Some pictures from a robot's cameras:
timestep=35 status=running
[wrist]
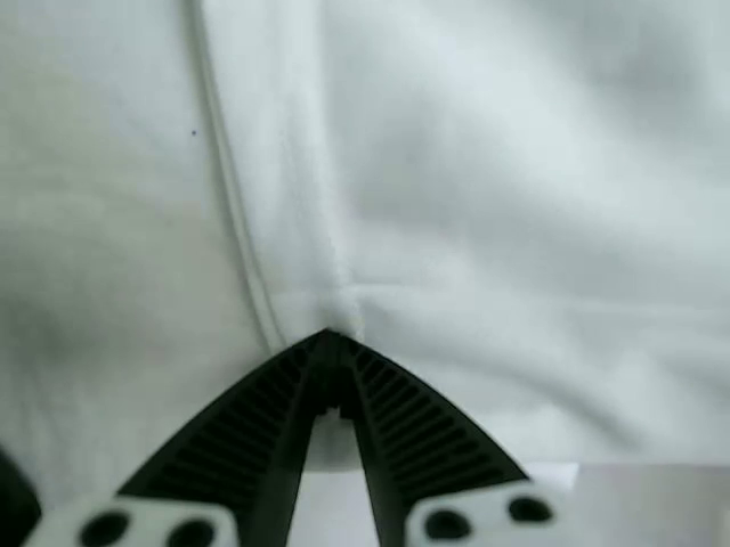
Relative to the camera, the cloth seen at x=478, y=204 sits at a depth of 13 centimeters.
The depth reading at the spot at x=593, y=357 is 14 centimeters.
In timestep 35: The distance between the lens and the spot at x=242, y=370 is 13 centimeters.
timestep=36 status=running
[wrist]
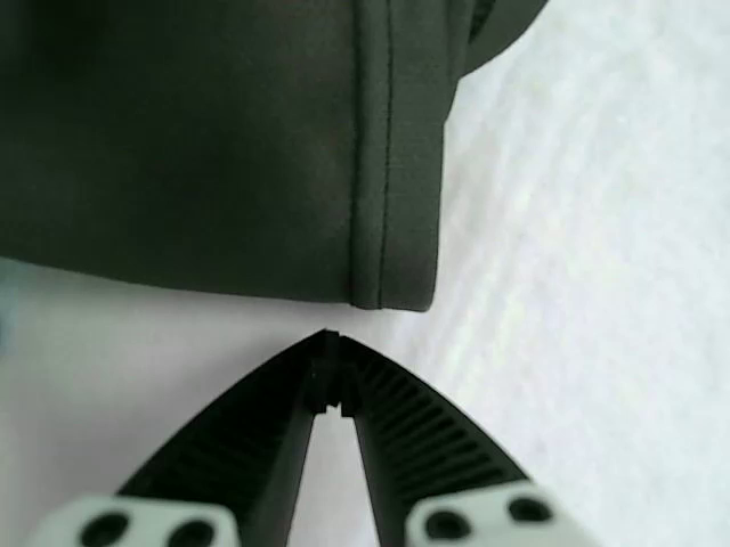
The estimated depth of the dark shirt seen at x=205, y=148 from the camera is 13 centimeters.
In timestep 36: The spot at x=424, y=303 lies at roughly 13 centimeters from the camera.
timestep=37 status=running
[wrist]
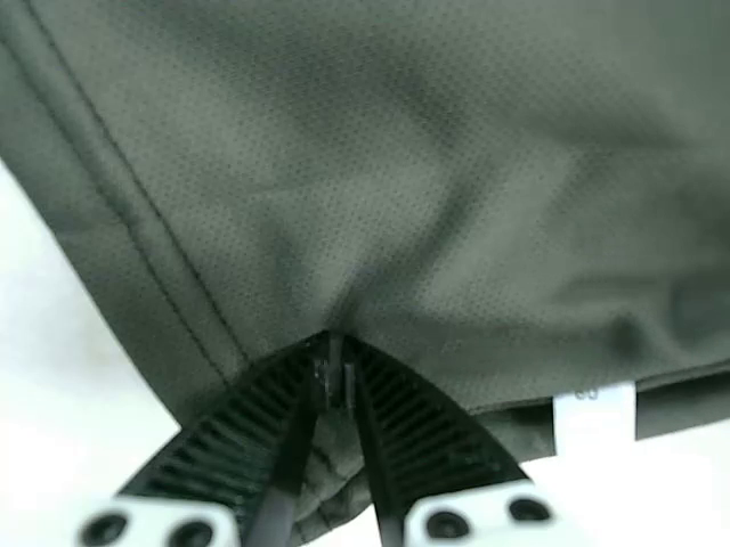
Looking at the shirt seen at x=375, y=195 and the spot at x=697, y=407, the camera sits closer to the shirt seen at x=375, y=195.
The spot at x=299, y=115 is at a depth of 10 centimeters.
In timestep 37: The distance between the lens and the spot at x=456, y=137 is 10 centimeters.
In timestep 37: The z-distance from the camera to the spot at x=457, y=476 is 8 centimeters.
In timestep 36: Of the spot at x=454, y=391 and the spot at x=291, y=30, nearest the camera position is the spot at x=291, y=30.
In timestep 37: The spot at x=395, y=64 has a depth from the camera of 10 centimeters.
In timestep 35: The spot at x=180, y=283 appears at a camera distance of 12 centimeters.
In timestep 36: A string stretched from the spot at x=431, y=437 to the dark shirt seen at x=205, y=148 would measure 9 centimeters.
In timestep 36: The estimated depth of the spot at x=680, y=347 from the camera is 13 centimeters.
